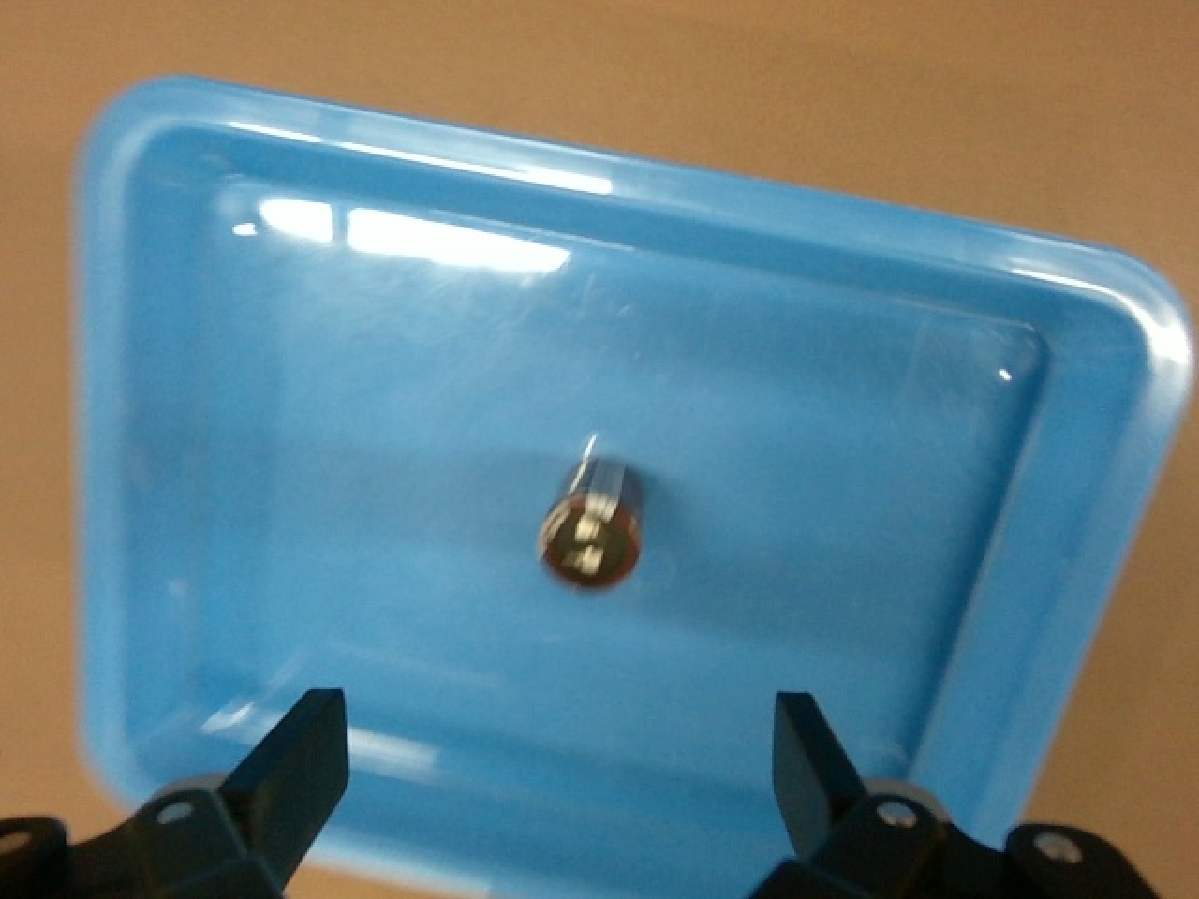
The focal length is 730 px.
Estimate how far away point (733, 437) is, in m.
0.243
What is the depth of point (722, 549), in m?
0.254
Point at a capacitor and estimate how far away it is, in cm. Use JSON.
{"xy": [592, 523], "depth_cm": 20.9}
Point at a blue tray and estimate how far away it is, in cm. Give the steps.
Pixel: (338, 431)
Endpoints: (81, 442), (1095, 626)
Apparent size = sqrt((1095 - 81)^2 + (626 - 442)^2) = 1031 px
Real size: about 33.0 cm
Distance from the camera = focal length * real size / apparent size = 730 * 33.0 / 1031 = 23.4 cm
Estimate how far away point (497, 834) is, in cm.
27.8
